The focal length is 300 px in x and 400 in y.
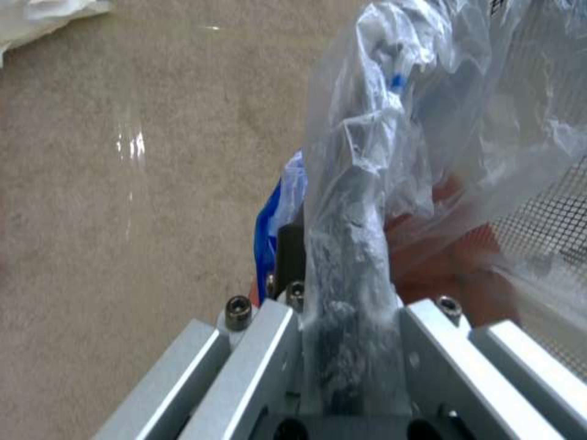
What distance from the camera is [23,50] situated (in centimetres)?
47.0

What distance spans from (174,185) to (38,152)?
0.19 m

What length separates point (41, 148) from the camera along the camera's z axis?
430 mm

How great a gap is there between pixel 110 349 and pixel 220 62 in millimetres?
444

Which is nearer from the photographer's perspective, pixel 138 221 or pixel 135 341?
pixel 135 341

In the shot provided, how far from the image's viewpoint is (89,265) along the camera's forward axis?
40.1 centimetres

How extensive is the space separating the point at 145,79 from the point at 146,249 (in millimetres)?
248

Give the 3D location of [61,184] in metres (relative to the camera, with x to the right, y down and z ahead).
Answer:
(-0.329, -0.036, 0.423)

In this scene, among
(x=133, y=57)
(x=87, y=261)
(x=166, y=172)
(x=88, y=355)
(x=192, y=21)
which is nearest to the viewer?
(x=88, y=355)

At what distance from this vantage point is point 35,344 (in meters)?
0.35

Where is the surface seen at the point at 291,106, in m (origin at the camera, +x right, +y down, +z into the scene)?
(-0.002, -0.181, 0.649)

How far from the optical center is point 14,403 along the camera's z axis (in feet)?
1.08

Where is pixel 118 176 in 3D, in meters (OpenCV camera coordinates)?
(-0.267, -0.048, 0.458)

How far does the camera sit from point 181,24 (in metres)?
0.61

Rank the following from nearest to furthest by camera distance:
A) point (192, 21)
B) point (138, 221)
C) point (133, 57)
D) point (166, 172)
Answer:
point (138, 221) → point (166, 172) → point (133, 57) → point (192, 21)

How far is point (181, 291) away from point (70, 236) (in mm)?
156

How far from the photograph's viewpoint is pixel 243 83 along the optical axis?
0.62 meters

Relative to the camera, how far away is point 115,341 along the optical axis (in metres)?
0.38

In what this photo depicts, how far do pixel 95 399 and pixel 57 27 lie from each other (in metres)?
0.45

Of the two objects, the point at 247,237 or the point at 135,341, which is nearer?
the point at 135,341

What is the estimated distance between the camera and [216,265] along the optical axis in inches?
18.40

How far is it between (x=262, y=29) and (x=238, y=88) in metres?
0.17

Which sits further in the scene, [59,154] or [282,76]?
[282,76]
